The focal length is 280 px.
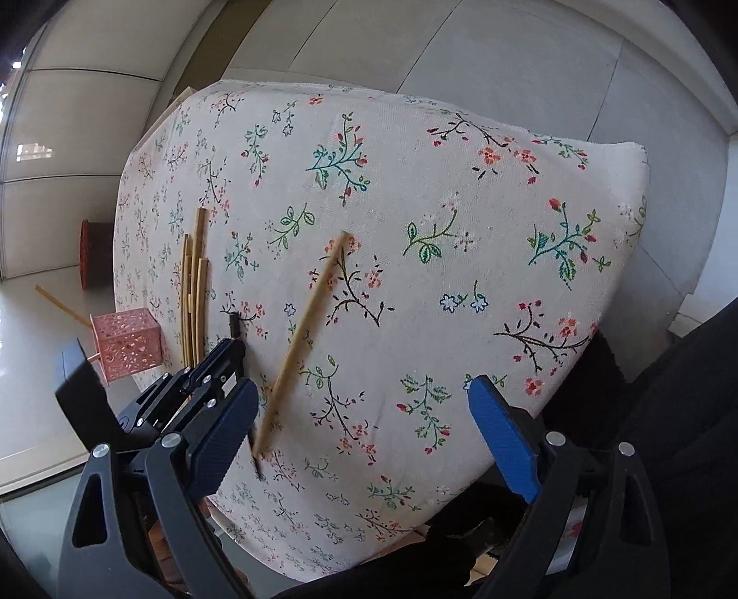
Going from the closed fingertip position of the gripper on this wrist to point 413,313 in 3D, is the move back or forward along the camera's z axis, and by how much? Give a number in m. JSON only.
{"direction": "forward", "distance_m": 0.021}

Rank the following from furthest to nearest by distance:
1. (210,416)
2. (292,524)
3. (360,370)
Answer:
1. (292,524)
2. (360,370)
3. (210,416)

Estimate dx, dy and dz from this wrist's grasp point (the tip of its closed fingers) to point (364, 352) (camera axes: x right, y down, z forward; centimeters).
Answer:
(-0.1, -0.8, 4.0)

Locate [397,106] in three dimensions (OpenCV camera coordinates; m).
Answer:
(0.019, -0.114, 0.134)

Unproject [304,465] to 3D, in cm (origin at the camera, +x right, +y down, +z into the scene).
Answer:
(-5.3, 14.2, 22.0)

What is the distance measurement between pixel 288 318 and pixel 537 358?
15.9 cm

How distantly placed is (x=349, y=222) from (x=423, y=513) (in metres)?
0.215

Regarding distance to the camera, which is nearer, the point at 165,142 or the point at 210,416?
the point at 210,416

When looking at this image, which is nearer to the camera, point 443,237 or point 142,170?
point 443,237

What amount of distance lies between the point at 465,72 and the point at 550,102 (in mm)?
140

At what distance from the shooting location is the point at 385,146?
5.48 inches

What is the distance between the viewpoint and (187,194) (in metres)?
0.239

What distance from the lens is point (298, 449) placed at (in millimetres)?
220

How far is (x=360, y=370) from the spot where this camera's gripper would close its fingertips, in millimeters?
44

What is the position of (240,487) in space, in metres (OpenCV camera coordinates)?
(-0.170, 0.251, 0.303)

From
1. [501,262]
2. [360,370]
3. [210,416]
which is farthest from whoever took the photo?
[360,370]

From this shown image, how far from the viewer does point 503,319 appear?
129mm

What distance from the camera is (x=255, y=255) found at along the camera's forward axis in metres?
0.200

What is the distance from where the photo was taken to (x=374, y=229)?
0.152 metres

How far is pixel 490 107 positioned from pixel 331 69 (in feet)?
1.037

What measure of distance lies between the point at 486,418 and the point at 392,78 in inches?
19.97

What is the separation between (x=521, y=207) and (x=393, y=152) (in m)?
0.073

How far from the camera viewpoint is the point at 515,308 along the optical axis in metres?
0.125

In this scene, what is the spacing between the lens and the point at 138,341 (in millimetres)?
296

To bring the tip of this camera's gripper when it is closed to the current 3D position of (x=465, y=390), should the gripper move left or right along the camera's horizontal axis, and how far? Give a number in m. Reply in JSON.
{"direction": "right", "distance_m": 0.054}

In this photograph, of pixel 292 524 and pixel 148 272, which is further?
pixel 148 272

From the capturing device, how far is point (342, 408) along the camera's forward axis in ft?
0.611
